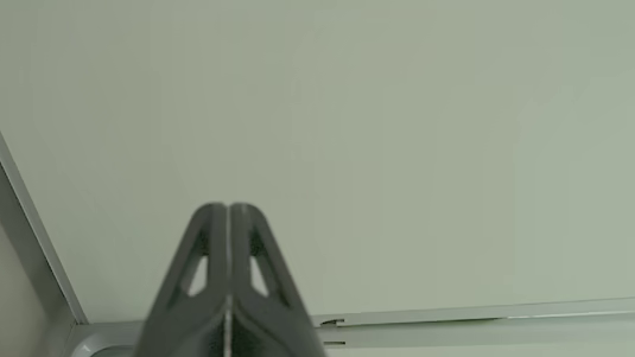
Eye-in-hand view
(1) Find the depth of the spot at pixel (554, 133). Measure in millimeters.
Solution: 759 millimeters
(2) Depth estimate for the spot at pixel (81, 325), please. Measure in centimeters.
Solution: 90.1 centimeters
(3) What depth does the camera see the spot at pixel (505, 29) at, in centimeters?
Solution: 69.0 centimeters
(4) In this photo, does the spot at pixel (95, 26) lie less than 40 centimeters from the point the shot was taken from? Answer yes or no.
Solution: No
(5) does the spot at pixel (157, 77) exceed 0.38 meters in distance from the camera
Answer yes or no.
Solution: Yes
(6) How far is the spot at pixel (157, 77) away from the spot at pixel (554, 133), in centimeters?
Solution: 49.2 centimeters
